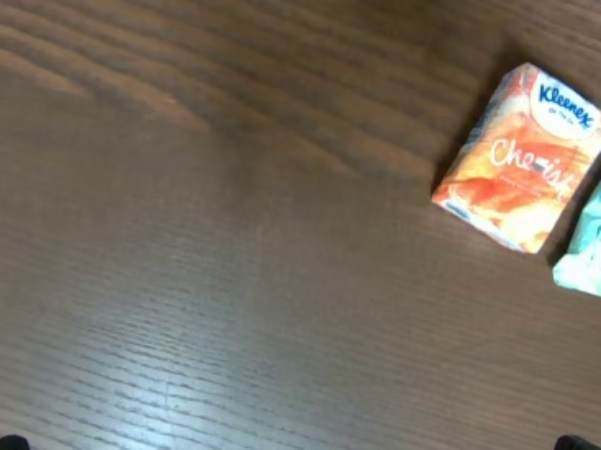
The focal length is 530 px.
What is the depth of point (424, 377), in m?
0.280
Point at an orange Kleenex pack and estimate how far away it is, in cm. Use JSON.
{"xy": [541, 131], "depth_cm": 23.9}
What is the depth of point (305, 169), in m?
0.266
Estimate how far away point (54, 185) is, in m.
0.260
